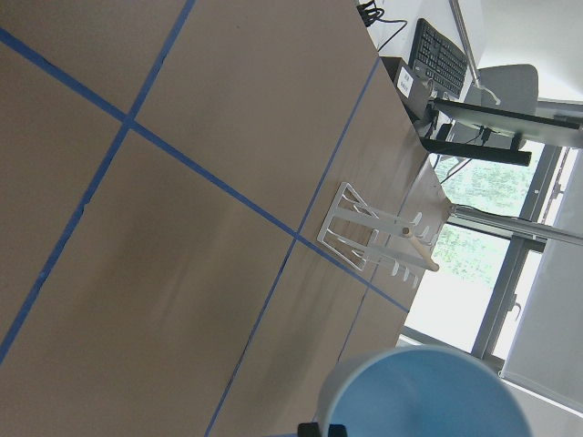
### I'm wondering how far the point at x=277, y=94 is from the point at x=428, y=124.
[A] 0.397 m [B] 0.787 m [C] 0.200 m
[B] 0.787 m

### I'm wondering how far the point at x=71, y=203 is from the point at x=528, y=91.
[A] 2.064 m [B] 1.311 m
[A] 2.064 m

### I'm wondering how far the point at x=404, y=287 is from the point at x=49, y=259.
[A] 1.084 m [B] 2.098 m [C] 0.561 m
[A] 1.084 m

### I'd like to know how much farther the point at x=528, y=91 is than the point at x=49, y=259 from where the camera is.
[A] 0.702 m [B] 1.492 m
[B] 1.492 m

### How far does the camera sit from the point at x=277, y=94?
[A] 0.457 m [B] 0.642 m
[B] 0.642 m

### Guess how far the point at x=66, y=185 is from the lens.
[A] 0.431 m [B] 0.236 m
[A] 0.431 m

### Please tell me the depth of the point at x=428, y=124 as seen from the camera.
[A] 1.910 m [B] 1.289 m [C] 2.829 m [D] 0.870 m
[B] 1.289 m

